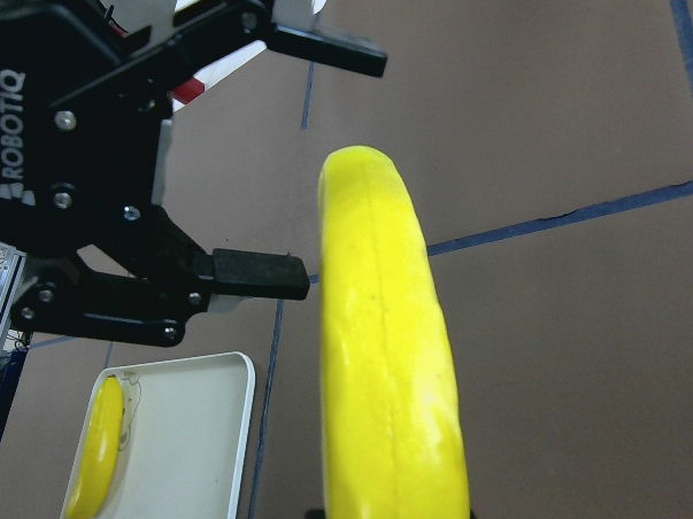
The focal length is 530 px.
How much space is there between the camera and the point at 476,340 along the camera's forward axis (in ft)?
1.300

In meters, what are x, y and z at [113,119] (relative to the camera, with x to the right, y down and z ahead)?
(-0.067, -0.040, 0.150)

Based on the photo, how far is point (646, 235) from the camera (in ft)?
1.108

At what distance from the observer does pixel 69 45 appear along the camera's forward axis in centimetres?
13.8

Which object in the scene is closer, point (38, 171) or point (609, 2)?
point (38, 171)

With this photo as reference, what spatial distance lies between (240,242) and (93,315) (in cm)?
48.3

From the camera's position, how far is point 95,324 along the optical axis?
0.189 m

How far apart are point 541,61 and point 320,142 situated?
26.6 centimetres

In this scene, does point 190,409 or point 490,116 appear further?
point 190,409

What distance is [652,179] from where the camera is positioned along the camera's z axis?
13.66 inches

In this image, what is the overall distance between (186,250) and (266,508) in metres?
0.371

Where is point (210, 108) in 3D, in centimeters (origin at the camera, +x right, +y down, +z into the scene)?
(-22.2, -24.7, 86.4)

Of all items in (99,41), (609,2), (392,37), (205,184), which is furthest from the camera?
(205,184)

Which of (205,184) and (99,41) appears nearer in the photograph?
(99,41)

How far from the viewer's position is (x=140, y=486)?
0.636 m

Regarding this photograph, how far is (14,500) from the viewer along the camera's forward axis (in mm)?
886

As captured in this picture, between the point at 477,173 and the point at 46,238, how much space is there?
352 millimetres

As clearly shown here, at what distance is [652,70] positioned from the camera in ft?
1.217

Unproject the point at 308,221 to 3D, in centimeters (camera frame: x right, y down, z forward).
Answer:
(-4.2, -4.3, 58.7)

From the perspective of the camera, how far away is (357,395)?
0.364 ft

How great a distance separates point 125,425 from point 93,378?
0.160 metres

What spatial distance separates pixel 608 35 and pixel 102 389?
71.2 cm

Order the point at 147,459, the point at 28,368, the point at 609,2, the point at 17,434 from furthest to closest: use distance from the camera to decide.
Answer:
the point at 28,368, the point at 17,434, the point at 147,459, the point at 609,2
